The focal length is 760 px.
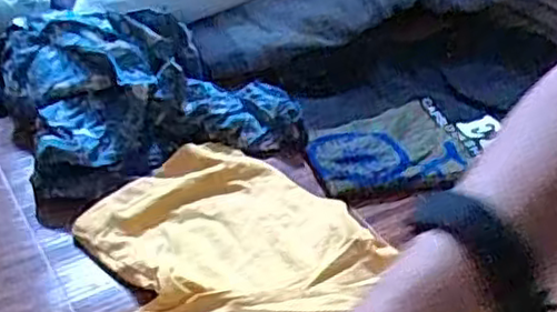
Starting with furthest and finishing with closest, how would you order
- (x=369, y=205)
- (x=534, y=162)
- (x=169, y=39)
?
(x=169, y=39)
(x=369, y=205)
(x=534, y=162)

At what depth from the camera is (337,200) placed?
24.46 inches

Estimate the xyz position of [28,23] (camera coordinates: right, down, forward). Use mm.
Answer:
(-240, -127, 718)

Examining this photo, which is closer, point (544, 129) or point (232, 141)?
point (544, 129)

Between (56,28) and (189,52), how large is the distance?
12.6 cm

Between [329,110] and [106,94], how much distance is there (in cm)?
20.5

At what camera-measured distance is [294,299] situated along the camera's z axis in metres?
0.549

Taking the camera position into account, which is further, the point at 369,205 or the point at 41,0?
the point at 41,0

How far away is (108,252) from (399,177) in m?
0.253

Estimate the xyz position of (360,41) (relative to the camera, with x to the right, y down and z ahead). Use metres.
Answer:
(0.088, -0.122, 0.814)

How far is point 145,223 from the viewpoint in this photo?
0.603m

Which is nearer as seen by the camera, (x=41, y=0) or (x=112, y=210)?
(x=112, y=210)

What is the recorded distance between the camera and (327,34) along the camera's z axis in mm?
796

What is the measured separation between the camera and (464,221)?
33.8cm

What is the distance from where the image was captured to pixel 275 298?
0.549 meters

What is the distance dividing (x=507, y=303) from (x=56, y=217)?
391 mm

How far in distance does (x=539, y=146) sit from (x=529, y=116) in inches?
0.95

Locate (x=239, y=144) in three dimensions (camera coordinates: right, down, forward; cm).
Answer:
(-3.5, -1.0, 67.5)

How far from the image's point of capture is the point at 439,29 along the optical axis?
2.787ft

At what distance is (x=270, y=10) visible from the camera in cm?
77.3

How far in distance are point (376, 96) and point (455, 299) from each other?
0.429 m

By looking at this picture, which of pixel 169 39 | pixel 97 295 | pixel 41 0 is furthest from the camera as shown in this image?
pixel 41 0

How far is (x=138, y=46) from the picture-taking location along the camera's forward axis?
0.675 m
